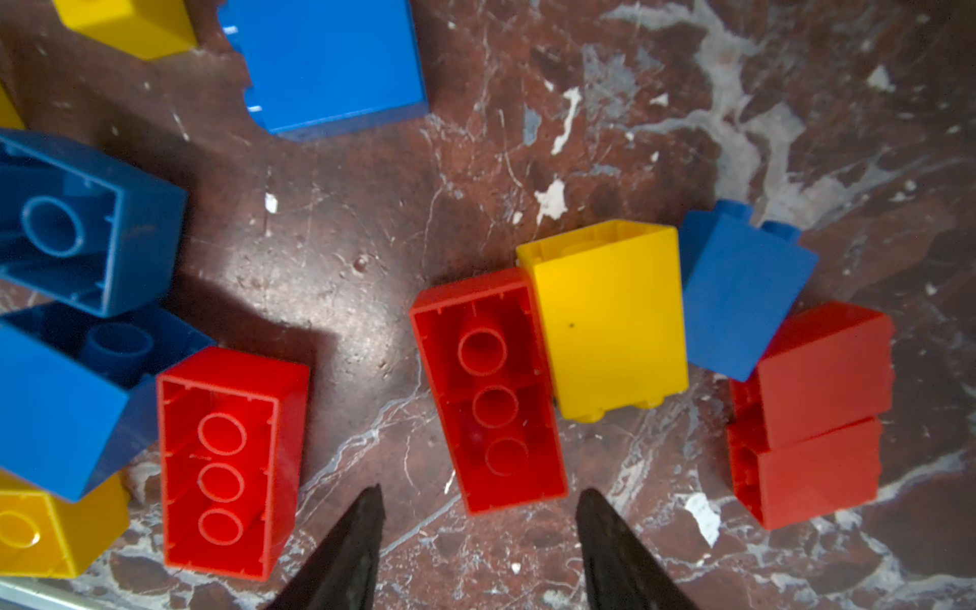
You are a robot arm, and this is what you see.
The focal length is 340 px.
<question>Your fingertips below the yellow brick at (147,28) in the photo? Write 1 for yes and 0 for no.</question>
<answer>1.</answer>
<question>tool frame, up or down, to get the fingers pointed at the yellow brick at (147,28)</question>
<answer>Move the gripper up.</answer>
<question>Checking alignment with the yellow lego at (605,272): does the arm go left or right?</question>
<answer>Confirmed: right.</answer>
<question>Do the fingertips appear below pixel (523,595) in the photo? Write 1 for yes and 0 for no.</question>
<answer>0.</answer>
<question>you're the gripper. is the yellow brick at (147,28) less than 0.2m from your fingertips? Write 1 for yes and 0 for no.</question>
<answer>1</answer>
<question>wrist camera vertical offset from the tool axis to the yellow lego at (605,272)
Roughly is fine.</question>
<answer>Approximately 0.06m up.</answer>
